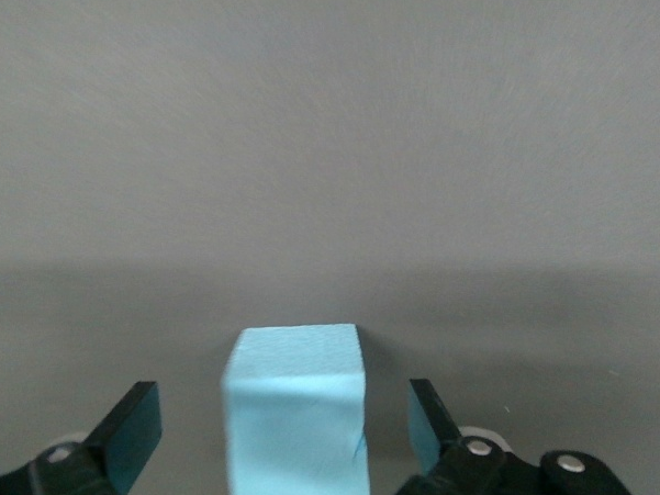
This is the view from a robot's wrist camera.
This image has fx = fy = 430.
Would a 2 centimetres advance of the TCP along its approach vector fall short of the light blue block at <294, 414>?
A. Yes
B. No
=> B. No
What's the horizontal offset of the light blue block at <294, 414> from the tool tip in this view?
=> right by 0.3 centimetres
